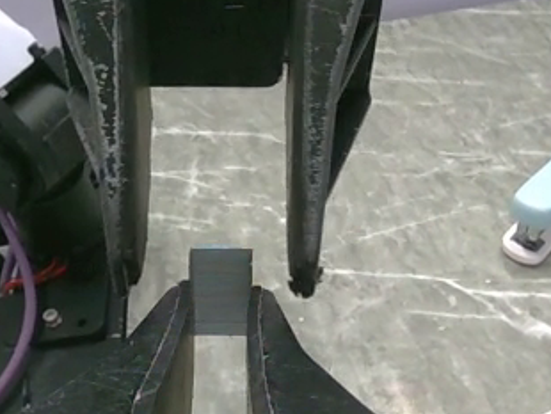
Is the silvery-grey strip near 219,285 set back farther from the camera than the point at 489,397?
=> Nope
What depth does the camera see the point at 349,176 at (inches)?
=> 21.9 inches
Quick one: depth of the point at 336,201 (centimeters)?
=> 53.8 centimeters
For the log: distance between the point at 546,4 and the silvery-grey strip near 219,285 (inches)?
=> 26.3 inches
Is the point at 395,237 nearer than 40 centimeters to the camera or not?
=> Nope
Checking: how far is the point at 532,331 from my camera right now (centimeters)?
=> 43.6 centimeters
